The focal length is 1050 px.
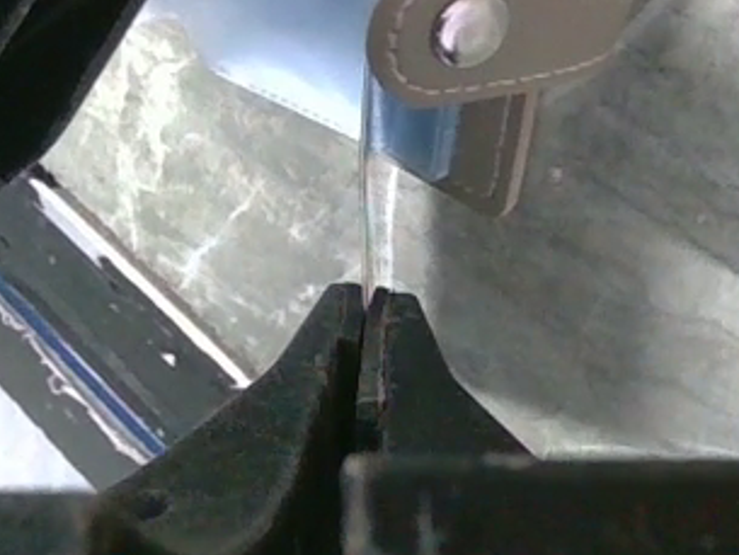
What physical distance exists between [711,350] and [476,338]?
0.167 ft

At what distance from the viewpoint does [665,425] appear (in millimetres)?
179

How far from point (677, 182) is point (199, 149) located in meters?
0.12

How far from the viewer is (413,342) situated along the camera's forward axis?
12.0 cm

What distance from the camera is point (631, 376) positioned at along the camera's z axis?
0.18 m

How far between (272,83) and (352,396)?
10.1 cm

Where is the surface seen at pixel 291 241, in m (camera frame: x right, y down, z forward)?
(-0.017, -0.008, 0.230)

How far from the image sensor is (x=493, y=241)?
0.19 metres

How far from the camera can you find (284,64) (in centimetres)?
18.9

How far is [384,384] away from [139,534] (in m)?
0.07

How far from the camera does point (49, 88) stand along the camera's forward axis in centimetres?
15.9

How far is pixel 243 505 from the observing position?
0.253ft

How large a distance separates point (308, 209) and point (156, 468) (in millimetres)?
136

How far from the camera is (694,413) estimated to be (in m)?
0.17

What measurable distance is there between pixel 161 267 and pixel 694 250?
0.16 m

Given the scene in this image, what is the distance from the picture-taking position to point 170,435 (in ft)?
1.05

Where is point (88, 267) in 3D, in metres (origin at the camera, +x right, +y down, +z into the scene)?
(-0.081, -0.003, 0.308)

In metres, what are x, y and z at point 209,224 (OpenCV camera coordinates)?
(-0.038, -0.013, 0.251)
